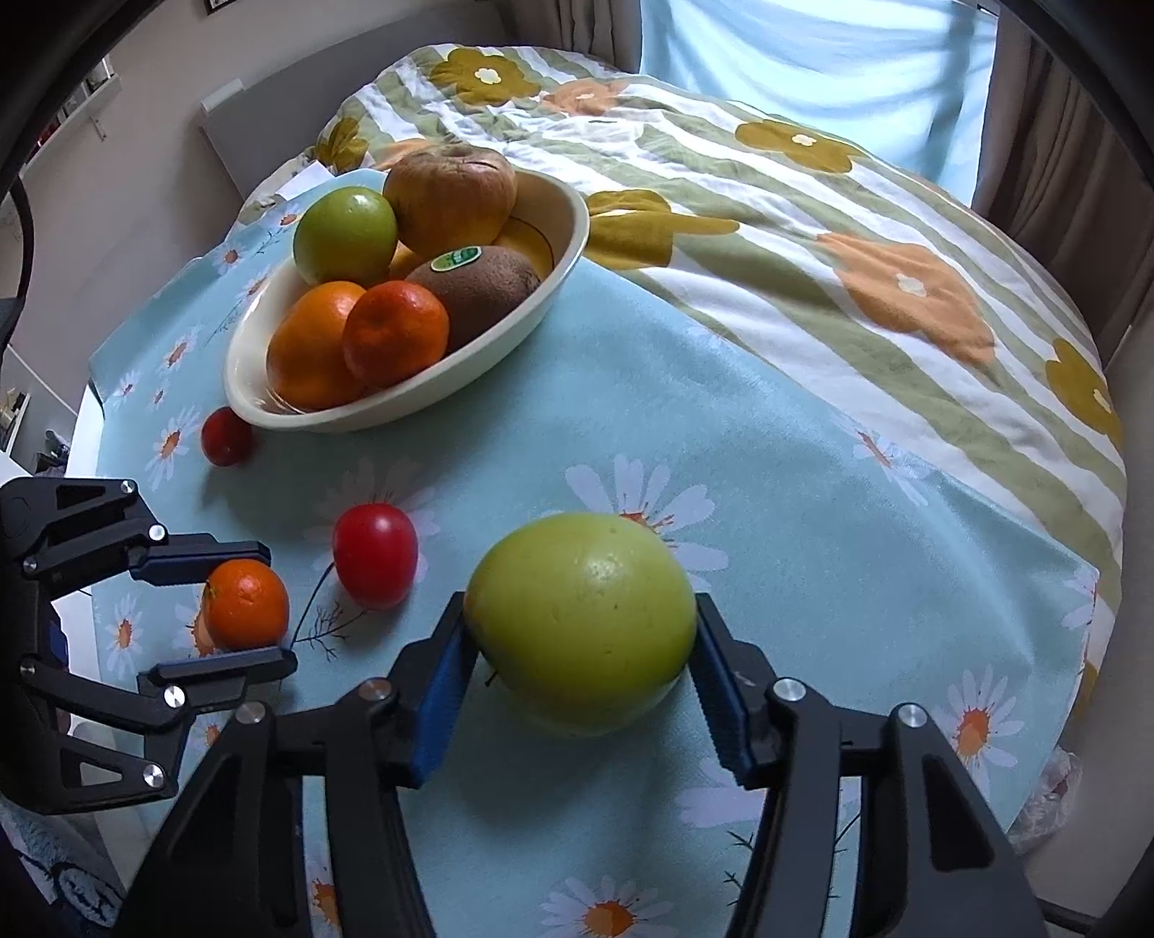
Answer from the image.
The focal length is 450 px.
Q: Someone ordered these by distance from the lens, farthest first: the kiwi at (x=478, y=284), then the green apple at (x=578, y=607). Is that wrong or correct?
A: correct
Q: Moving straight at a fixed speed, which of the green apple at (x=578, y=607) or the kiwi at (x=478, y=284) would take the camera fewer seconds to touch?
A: the green apple
